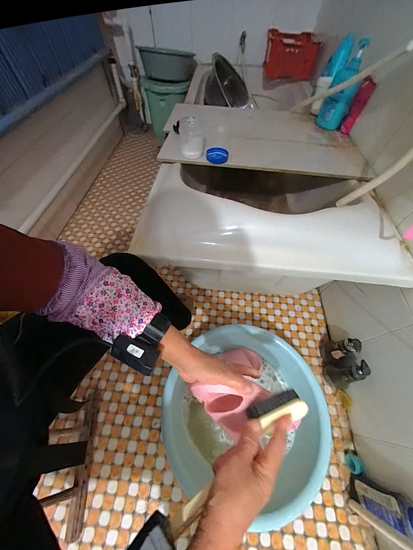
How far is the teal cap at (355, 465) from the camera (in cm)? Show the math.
Endpoints: (346, 451), (360, 475)
Real size ≈ 8.2 cm
Apparent size = √((360 - 346)² + (475 - 451)²) = 28 px
Focal length ≈ 200 px
Depth = focal length × real size / apparent size = 200 × 8.2 / 28 = 58.6 cm
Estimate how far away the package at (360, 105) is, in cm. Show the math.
Endpoints: (372, 78), (340, 133)
Real size ≈ 22.6 cm
Apparent size = √((372 - 340)² + (133 - 78)²) = 64 px
Depth = focal length × real size / apparent size = 200 × 22.6 / 64 = 70.6 cm
